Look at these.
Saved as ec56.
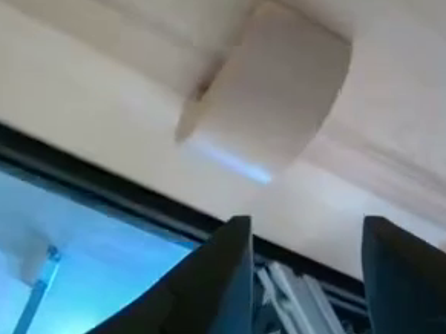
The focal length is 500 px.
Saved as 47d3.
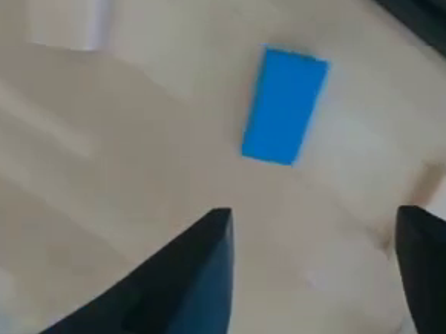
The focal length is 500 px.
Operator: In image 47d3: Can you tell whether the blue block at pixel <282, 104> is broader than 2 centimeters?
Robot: Yes
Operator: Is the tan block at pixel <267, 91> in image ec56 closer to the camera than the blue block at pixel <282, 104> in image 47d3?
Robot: Yes
